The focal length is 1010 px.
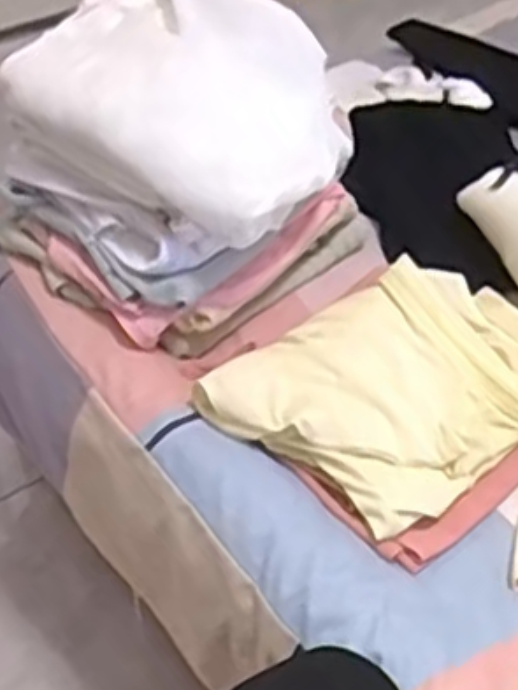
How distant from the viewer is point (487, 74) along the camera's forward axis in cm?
124.3

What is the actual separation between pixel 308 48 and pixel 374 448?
14.25 inches

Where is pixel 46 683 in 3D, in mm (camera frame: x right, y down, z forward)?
(-237, 376, 1087)

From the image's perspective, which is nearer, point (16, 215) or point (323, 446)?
point (323, 446)

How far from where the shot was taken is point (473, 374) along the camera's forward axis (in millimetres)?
884

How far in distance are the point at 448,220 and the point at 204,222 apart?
1.296 ft

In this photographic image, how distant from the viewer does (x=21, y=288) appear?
0.93 metres

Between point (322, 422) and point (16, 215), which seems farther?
point (16, 215)

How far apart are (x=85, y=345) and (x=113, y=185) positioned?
5.47 inches

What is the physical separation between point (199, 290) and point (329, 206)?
177 millimetres

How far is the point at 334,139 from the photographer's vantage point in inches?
35.96

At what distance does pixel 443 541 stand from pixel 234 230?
301mm

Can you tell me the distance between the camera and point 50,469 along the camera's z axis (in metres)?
0.94

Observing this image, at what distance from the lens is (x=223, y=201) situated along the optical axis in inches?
32.15

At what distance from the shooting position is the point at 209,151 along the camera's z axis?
82.4 centimetres

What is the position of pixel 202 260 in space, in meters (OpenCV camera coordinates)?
(-0.048, -0.070, 0.882)

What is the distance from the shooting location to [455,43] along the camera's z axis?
1.28 m

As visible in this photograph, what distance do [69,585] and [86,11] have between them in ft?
2.06

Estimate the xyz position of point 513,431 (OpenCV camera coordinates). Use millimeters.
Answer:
(218, 74, 855)

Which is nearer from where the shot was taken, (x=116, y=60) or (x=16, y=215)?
(x=116, y=60)

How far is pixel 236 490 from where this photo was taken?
30.90 inches
